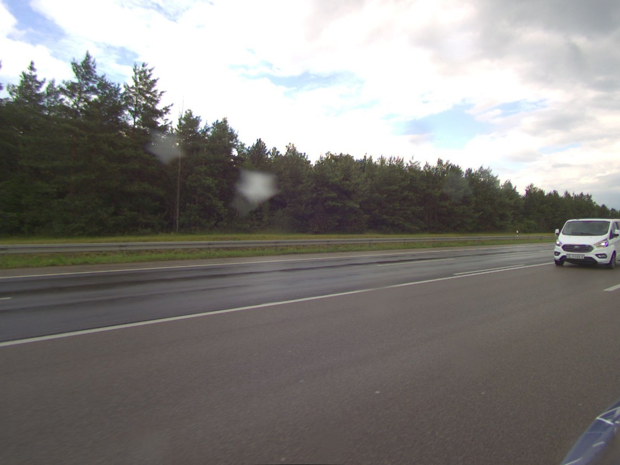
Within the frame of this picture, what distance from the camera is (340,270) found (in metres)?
13.0

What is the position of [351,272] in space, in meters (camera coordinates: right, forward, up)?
(1.35, 12.60, -1.26)

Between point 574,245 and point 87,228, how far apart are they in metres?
25.9

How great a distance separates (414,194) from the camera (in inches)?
1822

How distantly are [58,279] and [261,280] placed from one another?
543 centimetres

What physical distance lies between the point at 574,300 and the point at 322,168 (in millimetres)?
30765

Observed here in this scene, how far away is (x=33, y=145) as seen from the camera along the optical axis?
82.7 ft

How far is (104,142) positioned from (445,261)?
68.8 ft

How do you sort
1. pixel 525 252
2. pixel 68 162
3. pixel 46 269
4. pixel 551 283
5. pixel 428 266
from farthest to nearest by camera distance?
pixel 525 252 > pixel 68 162 > pixel 428 266 > pixel 46 269 > pixel 551 283

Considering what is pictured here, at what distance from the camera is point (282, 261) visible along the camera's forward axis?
53.0 feet

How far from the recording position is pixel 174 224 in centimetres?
3040

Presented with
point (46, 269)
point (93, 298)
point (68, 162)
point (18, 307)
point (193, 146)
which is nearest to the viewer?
point (18, 307)

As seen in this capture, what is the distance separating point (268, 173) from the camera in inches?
1991

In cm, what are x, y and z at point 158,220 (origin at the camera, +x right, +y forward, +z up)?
(-1092, 2749, 83)

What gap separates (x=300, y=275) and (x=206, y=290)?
3.60 m

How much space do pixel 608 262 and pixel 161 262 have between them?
19.1 metres

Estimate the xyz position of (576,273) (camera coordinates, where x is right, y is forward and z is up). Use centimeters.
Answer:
(881, 1301, -131)

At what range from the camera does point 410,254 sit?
69.4 feet

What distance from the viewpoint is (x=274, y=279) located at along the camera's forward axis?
10.6 metres

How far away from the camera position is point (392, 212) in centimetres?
4370

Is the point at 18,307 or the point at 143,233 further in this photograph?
the point at 143,233

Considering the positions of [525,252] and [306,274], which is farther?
[525,252]

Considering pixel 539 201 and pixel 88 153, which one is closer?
pixel 88 153
